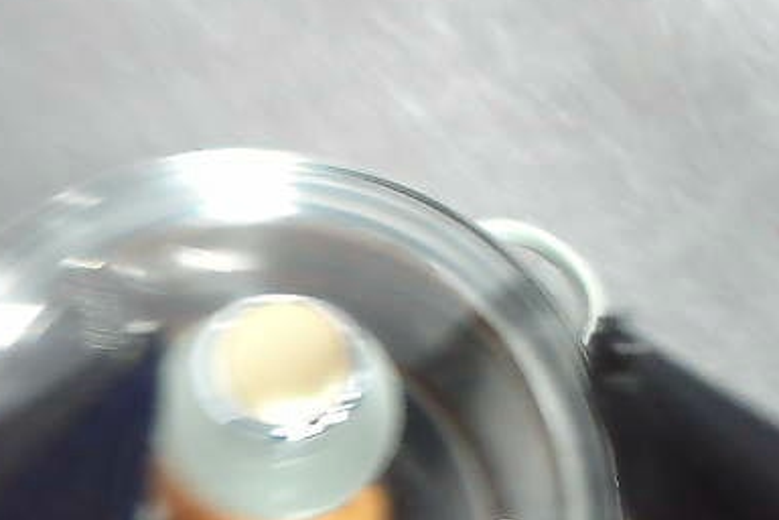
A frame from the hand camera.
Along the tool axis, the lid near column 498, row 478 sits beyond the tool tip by 19.9 centimeters.
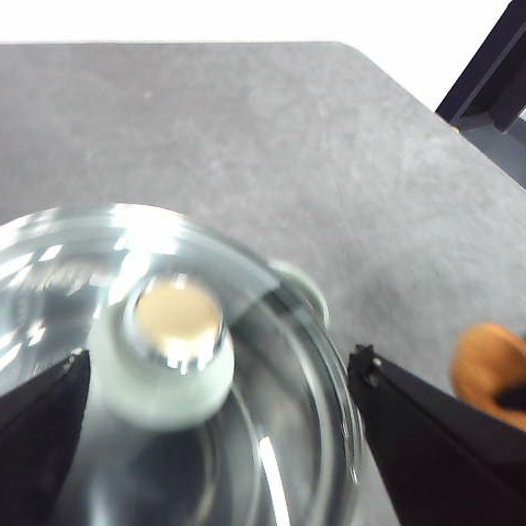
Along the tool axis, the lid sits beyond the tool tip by 18.2 centimeters.
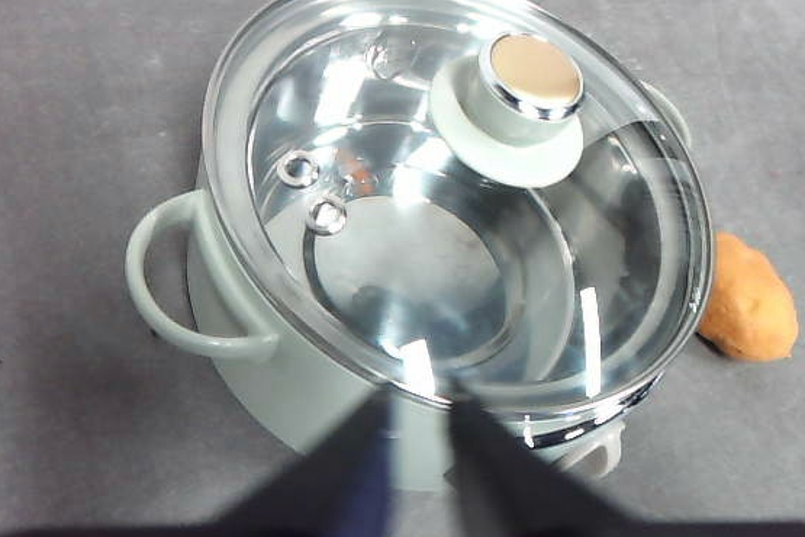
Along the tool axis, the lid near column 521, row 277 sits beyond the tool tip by 26.5 centimeters.
